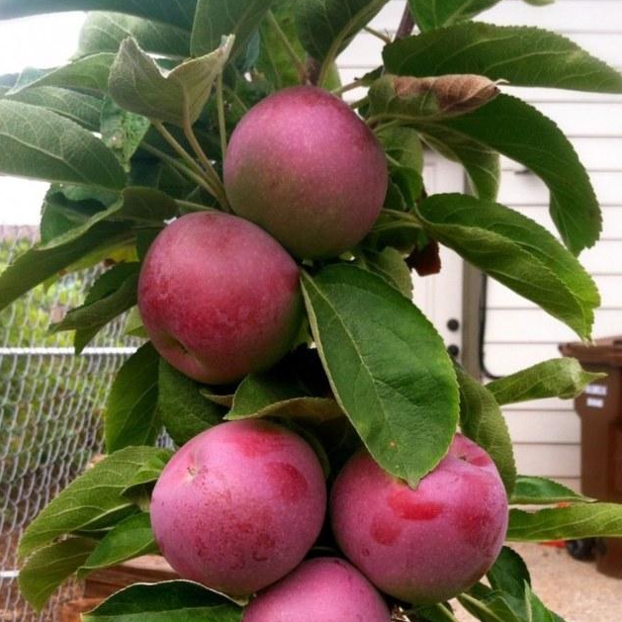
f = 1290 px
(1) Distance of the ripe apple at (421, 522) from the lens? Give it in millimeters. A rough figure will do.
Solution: 500 millimeters
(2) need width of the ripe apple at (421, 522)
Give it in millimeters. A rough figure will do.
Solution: 68 millimeters
